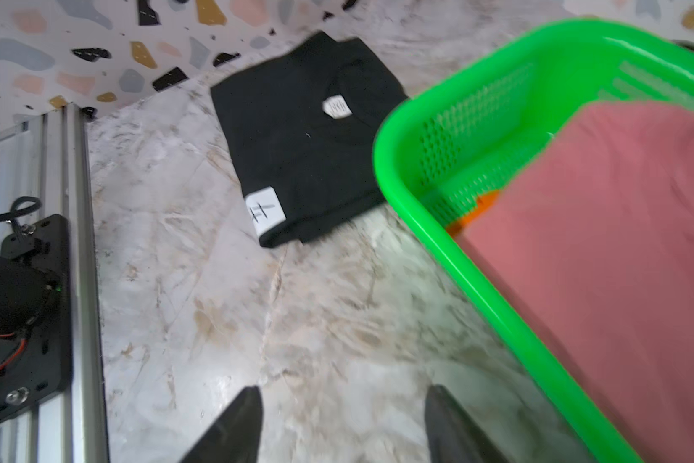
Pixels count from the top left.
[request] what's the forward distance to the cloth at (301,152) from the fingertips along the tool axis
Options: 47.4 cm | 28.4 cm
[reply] 28.4 cm
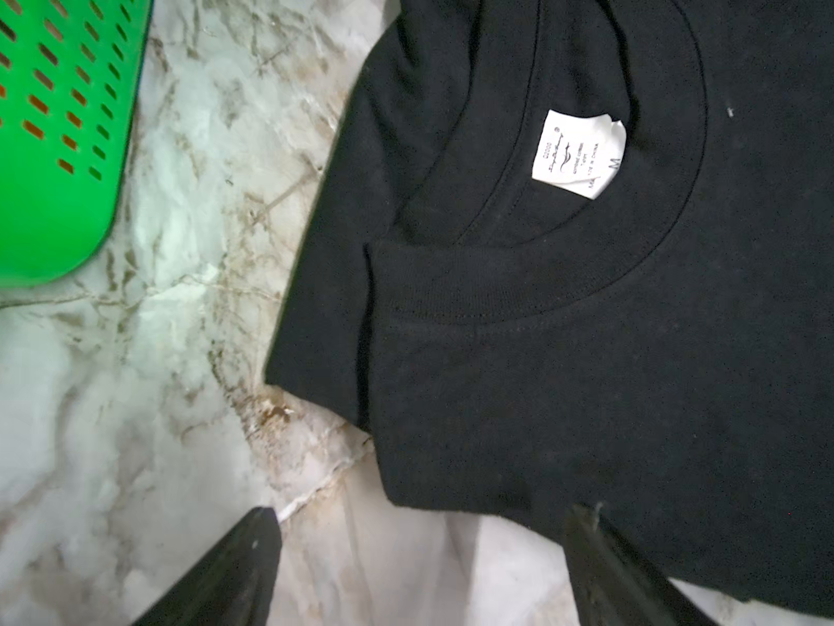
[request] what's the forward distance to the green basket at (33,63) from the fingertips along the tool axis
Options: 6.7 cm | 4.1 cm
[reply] 6.7 cm
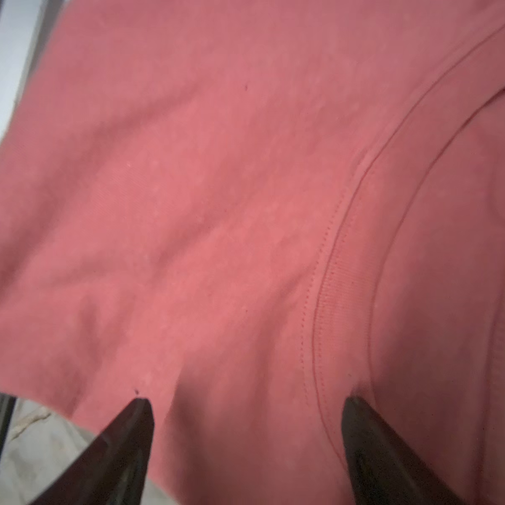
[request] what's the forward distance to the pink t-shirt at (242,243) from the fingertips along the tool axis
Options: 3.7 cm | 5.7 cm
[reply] 3.7 cm
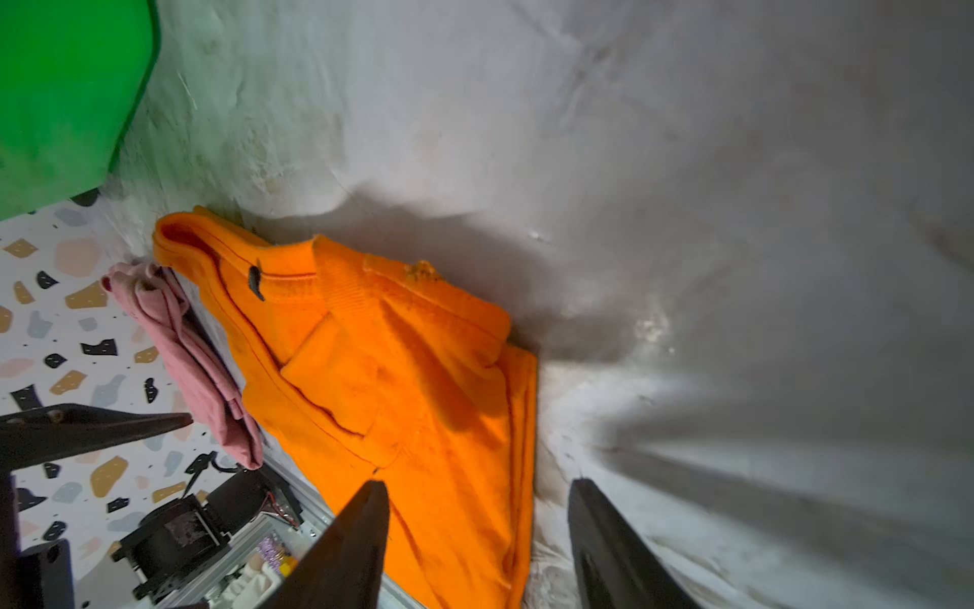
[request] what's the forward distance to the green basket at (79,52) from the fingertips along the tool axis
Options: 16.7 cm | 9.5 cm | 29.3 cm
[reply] 9.5 cm
